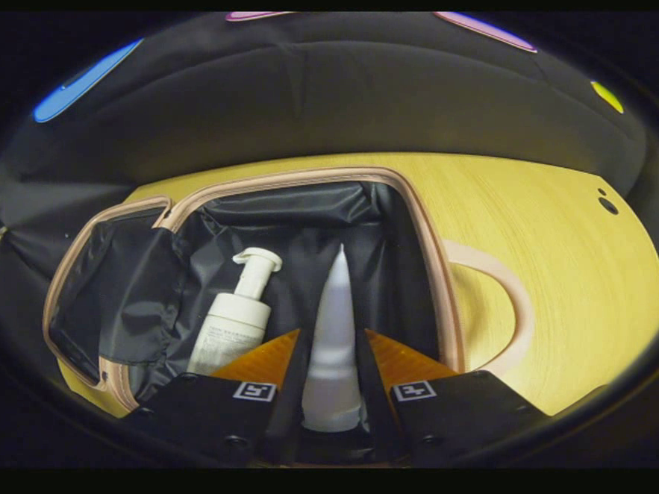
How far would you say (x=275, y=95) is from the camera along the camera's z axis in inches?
8.29

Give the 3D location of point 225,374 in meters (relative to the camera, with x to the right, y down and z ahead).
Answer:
(-0.047, 0.064, 0.076)

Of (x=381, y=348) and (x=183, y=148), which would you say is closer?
(x=381, y=348)

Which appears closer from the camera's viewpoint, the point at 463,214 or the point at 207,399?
the point at 207,399

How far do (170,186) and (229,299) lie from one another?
0.414 meters

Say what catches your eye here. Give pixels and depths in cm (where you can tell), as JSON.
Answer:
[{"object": "yellow wooden table", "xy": [558, 255]}, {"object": "pump bottle", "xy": [234, 322], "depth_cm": 12.8}, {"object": "pale tube", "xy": [333, 322]}]

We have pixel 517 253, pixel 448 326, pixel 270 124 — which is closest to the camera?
pixel 448 326

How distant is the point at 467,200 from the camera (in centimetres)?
23.1

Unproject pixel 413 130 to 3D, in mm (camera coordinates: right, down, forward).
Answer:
(125, -198, 273)

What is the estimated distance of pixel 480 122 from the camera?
21.8 cm

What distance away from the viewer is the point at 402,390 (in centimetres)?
6.3

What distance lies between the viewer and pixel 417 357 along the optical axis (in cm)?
9.5

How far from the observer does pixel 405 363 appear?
0.091m

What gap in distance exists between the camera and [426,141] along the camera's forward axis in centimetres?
29.1

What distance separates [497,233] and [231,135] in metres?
0.390

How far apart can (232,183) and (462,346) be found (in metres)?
0.246

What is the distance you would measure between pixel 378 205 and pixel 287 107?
19.7 cm

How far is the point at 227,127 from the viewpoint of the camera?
260 millimetres
